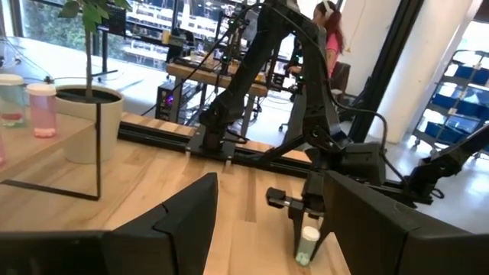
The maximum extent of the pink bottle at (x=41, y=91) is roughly 2.6 in.
